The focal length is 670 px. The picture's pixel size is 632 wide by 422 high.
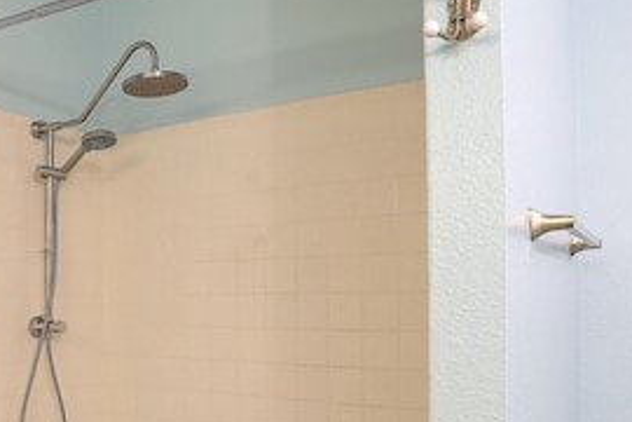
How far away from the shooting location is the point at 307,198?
2.10 metres

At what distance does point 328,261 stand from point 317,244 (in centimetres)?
6

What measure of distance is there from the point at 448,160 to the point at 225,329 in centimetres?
128

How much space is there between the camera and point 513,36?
1186mm

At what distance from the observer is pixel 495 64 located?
109cm

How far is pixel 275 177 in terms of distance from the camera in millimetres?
2156

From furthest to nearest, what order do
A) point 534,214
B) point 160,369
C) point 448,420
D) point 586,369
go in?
point 160,369
point 586,369
point 534,214
point 448,420

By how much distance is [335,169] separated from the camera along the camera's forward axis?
6.81ft

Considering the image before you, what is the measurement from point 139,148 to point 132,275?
1.51 feet

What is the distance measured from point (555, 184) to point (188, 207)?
1.20 metres

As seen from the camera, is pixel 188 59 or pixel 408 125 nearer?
pixel 408 125

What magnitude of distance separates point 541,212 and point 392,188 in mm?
651

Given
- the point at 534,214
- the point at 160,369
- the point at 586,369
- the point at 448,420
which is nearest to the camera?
the point at 448,420

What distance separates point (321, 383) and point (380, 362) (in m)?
0.20

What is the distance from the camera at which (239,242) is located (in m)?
2.19

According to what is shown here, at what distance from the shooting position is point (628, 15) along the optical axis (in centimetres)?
201

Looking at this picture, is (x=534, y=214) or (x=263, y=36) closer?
(x=534, y=214)

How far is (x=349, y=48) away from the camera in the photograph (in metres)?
2.11

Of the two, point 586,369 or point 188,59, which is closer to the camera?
point 586,369

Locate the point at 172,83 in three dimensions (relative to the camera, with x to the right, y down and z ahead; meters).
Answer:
(-0.39, -0.33, 1.78)

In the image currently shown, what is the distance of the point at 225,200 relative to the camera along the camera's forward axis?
2.23 m

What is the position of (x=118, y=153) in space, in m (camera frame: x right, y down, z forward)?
(-0.74, -0.21, 2.43)

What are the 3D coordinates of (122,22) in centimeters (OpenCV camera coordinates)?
(-72, -69, 249)
